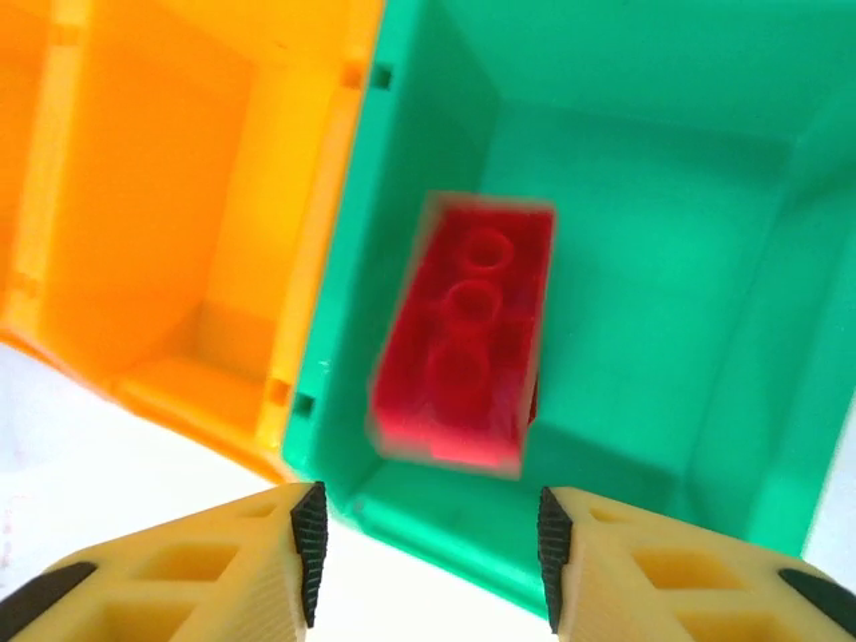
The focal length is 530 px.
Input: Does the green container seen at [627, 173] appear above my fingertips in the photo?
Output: yes
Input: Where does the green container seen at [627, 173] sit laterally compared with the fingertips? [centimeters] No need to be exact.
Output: right 7 centimeters
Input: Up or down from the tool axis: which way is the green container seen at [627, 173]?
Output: up
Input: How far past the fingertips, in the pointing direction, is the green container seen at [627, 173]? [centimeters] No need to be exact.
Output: about 12 centimeters
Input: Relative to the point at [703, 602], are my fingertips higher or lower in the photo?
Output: higher
